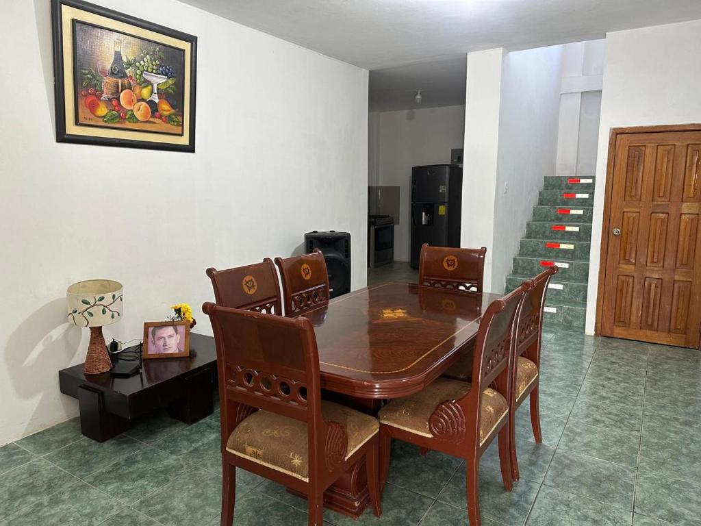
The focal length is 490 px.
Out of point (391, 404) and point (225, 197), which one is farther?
point (225, 197)

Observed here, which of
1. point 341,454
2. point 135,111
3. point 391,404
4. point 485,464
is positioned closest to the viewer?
point 341,454

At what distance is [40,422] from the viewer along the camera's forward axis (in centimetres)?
274

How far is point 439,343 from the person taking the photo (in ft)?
6.34

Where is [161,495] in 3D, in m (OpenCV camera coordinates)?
(-0.83, 1.01, 2.13)

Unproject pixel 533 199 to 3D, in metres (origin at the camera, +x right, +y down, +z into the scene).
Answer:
(2.30, -0.79, 6.12)

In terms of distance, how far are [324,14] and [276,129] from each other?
1048 millimetres

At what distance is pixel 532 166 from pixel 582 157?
1.82 metres

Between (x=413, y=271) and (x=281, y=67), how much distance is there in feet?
13.1

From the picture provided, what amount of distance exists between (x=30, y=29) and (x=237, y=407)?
2267mm

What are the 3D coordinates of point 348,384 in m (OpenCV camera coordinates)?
(-0.01, 0.39, 1.57)

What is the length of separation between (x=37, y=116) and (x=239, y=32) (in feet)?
5.79

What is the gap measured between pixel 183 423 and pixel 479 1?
3.30 metres

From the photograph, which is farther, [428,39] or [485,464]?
[428,39]

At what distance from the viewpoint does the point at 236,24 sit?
3.77 metres

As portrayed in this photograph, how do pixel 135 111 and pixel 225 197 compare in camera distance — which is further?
pixel 225 197

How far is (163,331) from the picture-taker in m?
2.91

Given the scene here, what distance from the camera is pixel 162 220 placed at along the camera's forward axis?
3318 millimetres

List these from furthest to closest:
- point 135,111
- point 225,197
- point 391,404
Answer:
point 225,197
point 135,111
point 391,404

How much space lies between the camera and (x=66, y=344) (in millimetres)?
2844

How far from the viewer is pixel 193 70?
3363mm

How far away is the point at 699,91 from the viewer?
12.7ft

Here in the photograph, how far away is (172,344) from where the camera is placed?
292 centimetres
